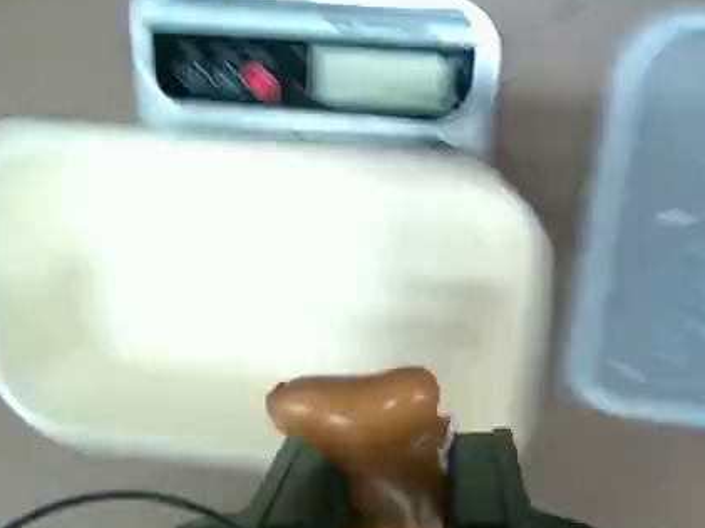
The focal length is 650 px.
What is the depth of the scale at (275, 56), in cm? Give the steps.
Actual span ≈ 15.4 cm
Edge pixels: (133, 45), (498, 74)
Span in pixels = sqrt((498 - 133)^2 + (74 - 45)^2) = 366 px
Distance from the camera = focal length * actual span / span in pixels = 650 * 15.4 / 366 = 27.3 cm
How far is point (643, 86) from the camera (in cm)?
27.4
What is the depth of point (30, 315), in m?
0.250
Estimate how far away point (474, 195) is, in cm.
21.7
